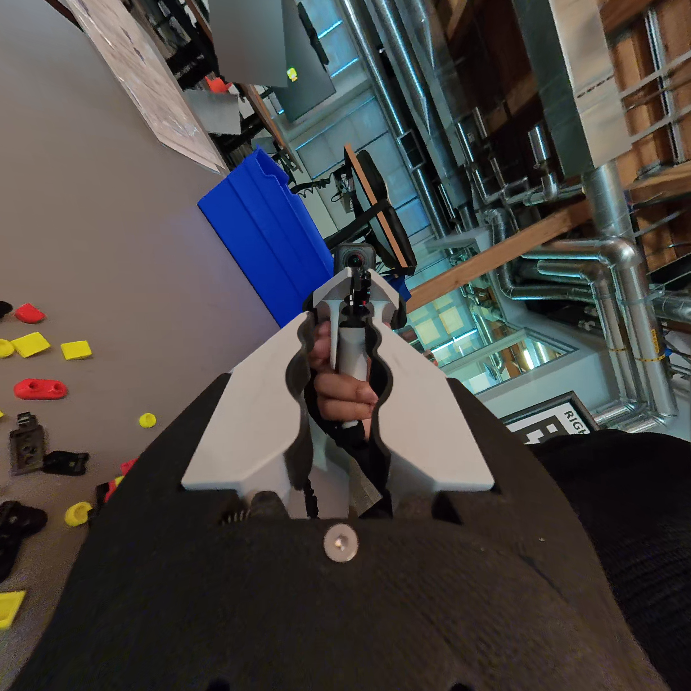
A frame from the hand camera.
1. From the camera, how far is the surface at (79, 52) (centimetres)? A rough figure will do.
It's about 28 cm away.
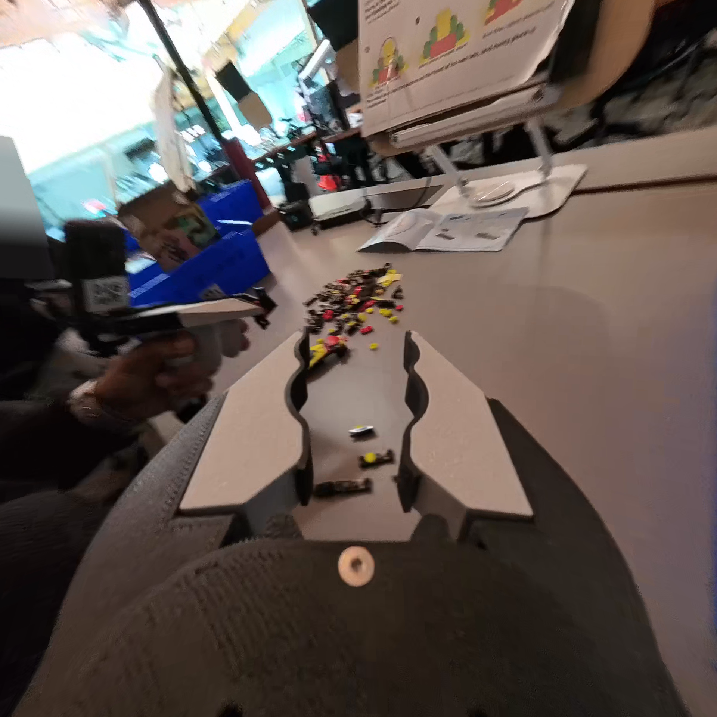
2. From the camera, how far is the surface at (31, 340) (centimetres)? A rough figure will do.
It's about 89 cm away.
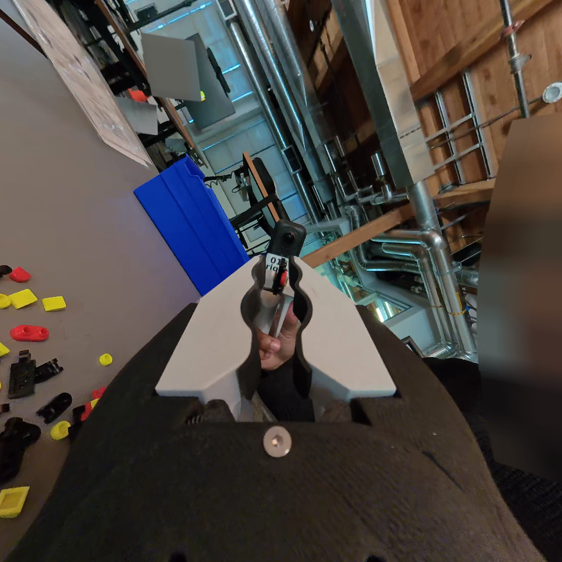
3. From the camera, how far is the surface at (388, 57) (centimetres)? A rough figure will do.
It's about 221 cm away.
